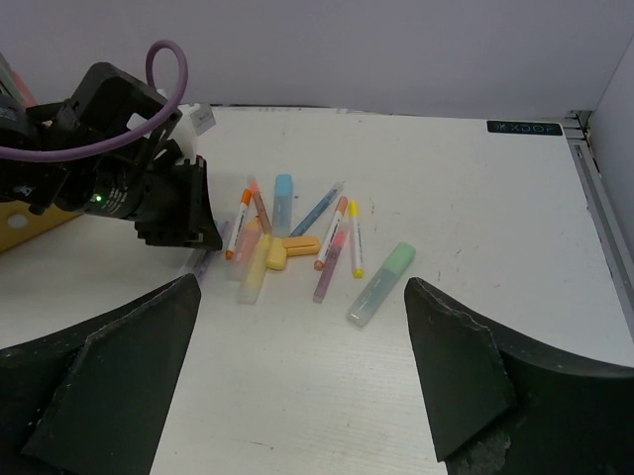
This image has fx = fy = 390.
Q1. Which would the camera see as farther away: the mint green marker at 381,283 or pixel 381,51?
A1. pixel 381,51

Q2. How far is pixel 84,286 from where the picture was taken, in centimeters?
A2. 49.5 cm

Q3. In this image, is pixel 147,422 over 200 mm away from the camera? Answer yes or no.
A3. no

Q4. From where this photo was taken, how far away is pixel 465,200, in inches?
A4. 20.6 in

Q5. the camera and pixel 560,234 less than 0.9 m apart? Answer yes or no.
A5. yes

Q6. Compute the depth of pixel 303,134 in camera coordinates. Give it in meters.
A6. 0.656 m

